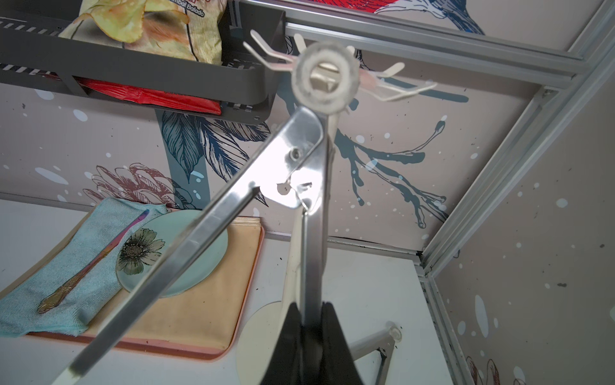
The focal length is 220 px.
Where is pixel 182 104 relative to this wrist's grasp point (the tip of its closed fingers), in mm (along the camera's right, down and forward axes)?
(-134, -135, 131)

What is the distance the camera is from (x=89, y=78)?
0.700 feet

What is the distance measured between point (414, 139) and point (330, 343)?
43.0 cm

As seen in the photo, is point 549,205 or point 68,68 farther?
point 549,205

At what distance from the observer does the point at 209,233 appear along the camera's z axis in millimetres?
80

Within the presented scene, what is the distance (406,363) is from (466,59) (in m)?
0.450

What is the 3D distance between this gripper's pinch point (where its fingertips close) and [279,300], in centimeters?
36.3

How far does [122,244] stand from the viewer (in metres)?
0.433

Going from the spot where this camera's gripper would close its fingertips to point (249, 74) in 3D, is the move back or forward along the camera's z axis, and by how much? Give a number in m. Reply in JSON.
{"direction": "forward", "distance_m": 0.099}

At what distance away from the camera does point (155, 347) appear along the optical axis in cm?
33.7

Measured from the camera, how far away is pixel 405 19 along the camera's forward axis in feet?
0.906

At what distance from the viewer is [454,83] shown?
352mm

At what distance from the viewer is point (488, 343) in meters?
0.393

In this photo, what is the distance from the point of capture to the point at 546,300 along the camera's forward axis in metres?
0.312

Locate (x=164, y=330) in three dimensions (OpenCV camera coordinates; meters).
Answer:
(-0.232, 0.211, 0.347)

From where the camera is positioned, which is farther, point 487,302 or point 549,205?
point 487,302

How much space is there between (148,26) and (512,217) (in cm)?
56.5

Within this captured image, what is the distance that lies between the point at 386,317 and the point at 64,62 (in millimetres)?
563

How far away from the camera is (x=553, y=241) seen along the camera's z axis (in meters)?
0.313

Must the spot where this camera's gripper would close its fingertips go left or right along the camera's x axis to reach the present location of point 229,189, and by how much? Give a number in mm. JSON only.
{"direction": "left", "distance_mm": 29}

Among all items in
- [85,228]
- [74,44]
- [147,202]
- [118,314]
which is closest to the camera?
[118,314]

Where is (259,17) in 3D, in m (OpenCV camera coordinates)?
(-0.059, -0.194, 0.260)

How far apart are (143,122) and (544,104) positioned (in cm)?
69.3

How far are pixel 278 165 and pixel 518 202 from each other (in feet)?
1.565

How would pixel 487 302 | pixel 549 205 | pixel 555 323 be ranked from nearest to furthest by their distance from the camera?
pixel 555 323
pixel 549 205
pixel 487 302

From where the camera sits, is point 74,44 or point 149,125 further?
point 149,125

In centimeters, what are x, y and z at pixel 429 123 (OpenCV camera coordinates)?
(22.5, -11.5, 40.1)
